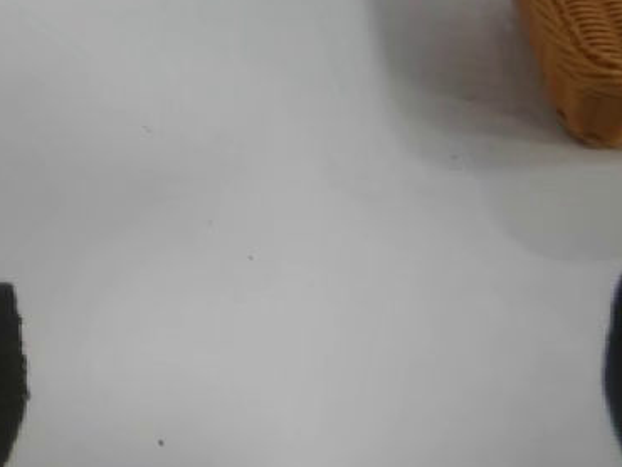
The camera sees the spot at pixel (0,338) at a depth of 5 inches.
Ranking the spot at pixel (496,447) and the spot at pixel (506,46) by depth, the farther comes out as the spot at pixel (506,46).
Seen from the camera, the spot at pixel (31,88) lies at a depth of 19 inches.
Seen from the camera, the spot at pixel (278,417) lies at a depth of 15 inches.
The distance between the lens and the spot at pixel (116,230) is 17 inches.
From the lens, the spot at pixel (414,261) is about 17 inches away.
